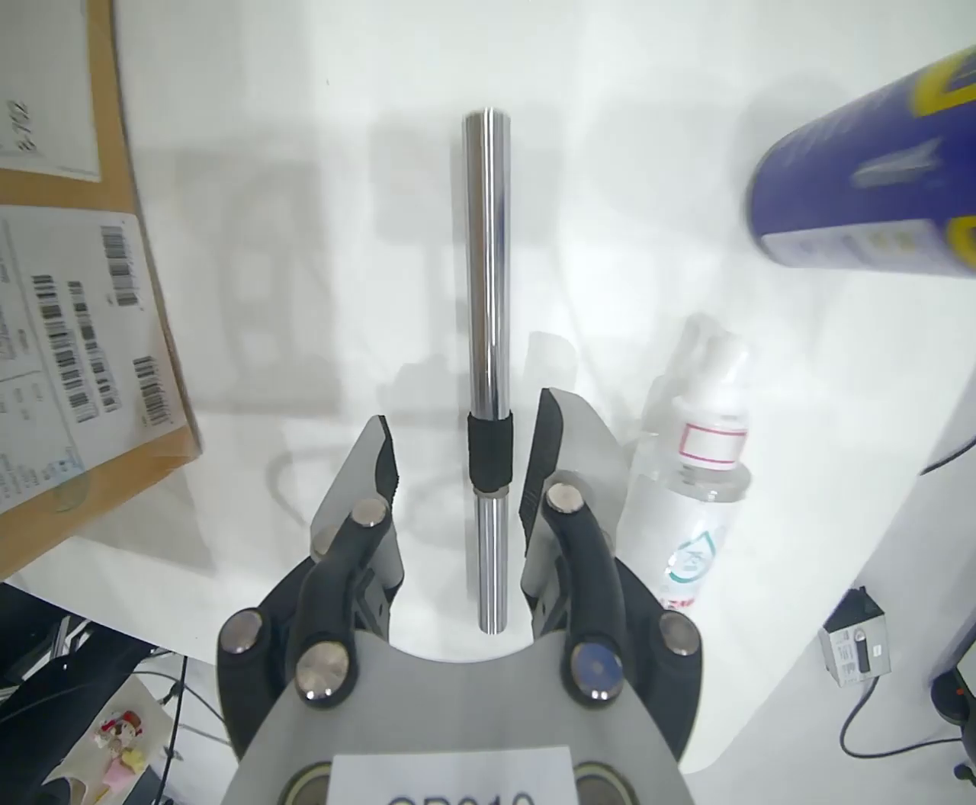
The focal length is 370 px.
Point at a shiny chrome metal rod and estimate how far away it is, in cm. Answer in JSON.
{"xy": [486, 126], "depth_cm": 10.9}
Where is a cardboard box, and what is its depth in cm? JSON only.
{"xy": [96, 420], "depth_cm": 15.0}
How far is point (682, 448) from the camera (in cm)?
12.6
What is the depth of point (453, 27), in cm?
11.6
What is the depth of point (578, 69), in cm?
11.6
